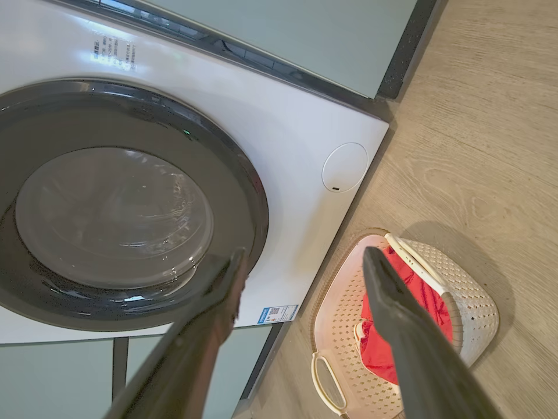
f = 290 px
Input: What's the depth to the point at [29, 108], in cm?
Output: 34.7 centimeters
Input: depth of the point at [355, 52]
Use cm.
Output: 48.9 centimeters
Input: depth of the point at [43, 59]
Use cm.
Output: 35.5 centimeters
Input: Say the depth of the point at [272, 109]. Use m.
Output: 0.481 meters
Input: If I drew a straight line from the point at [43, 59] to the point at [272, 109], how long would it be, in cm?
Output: 30.3 centimeters
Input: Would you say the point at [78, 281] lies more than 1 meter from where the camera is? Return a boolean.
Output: false
